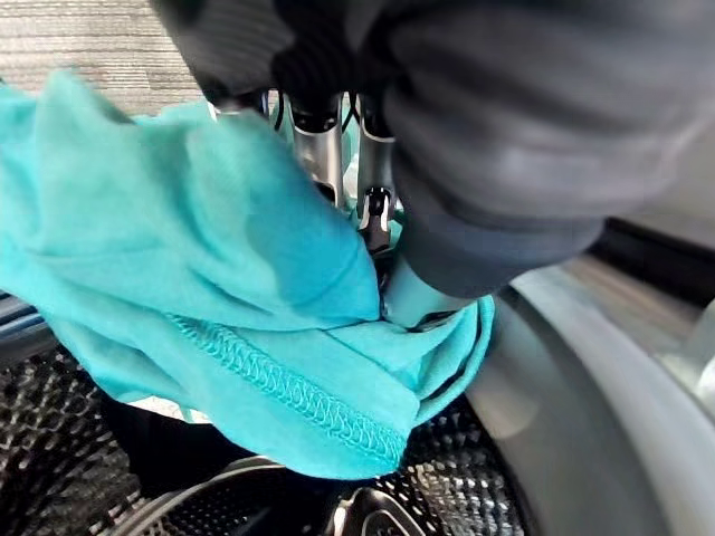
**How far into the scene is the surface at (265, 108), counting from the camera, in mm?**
Roughly 87 millimeters.

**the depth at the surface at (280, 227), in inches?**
Roughly 3.1 inches.

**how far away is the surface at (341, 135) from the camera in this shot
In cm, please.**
Roughly 11.1 centimeters.

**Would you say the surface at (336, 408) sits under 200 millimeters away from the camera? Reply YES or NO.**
YES.

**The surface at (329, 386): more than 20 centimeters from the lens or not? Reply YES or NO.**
NO.

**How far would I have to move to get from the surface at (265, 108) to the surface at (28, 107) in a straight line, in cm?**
Roughly 5.8 centimeters.

